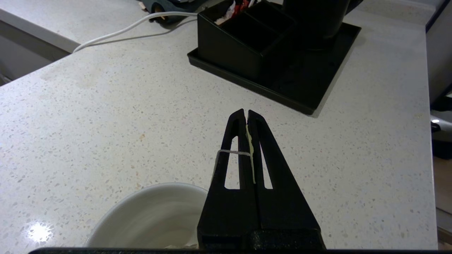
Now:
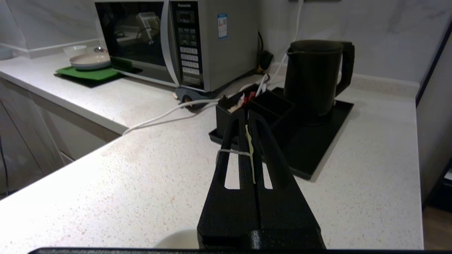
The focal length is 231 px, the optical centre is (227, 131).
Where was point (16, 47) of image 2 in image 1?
out of view
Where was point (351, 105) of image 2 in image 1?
[358, 29]
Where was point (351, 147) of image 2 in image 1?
[357, 78]
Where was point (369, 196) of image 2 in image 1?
[377, 135]
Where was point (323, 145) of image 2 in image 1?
[327, 74]
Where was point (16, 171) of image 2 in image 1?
out of view
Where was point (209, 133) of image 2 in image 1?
[188, 54]
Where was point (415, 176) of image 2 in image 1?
[426, 113]
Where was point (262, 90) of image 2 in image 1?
[257, 0]
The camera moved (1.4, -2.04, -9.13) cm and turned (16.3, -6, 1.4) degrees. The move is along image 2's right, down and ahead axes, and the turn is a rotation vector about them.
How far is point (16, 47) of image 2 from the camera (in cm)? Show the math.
Match in image 1: out of view, so can't triangulate
Estimated depth ≈ 130.6 cm
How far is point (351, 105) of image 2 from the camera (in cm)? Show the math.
Match in image 1: (358, 29)
Lens distortion: small
Corrected for the turn = (358, 29) rotated by (-16.3, 6, -1.4) degrees = (378, 93)
Shift in x = 378 − 351 = 27 px
Pixels from centre = 378 − 227 = 151 px
Depth = (focal length × move right − pixels from centre × move ahead) / shift = (231 × 1.4 − 151 × (-9.13)) / 27 = (323.4 − (-1378.63)) / 27 = 1702.03 / 27 = 63.0 cm
